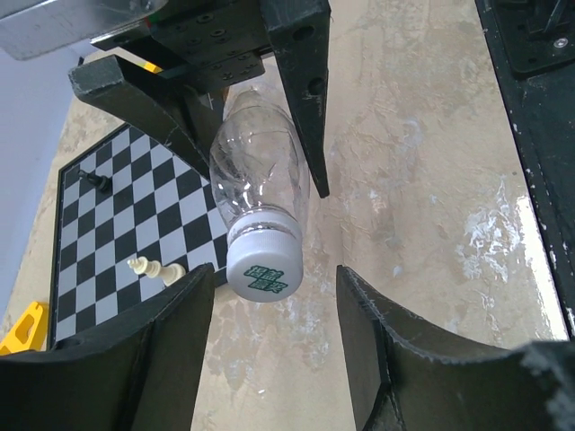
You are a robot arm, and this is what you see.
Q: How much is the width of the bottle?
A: 4.4 cm.
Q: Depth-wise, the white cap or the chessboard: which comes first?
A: The white cap.
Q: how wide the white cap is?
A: 2.8 cm.
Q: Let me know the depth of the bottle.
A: 15.5 cm.
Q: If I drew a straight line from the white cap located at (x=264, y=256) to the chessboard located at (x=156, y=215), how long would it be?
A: 33.9 cm.
